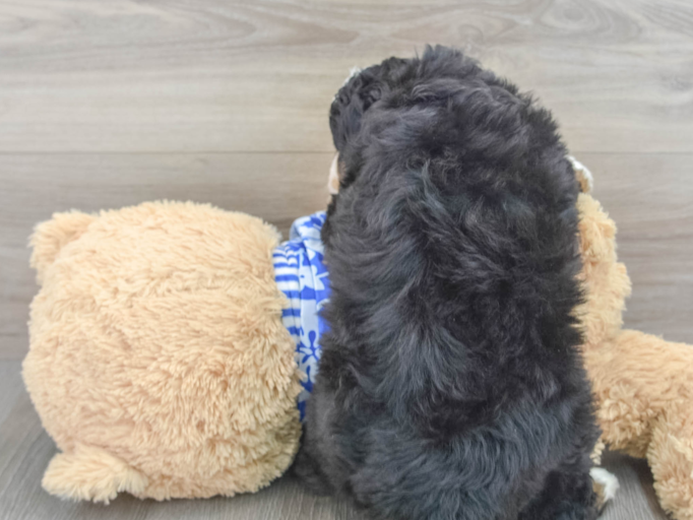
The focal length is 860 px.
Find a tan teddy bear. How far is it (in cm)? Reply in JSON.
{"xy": [231, 368], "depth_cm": 60.4}
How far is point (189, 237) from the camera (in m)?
0.646
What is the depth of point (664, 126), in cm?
76.7
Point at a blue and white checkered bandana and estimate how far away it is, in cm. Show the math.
Pixel: (304, 295)
Edges: (302, 217), (302, 420)
Apparent size = 420 − 217 = 203 px
Actual size ≈ 15.1 cm
Depth = focal length × actual size / apparent size = 860 × 15.1 / 203 = 64.0 cm
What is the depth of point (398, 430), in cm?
54.3
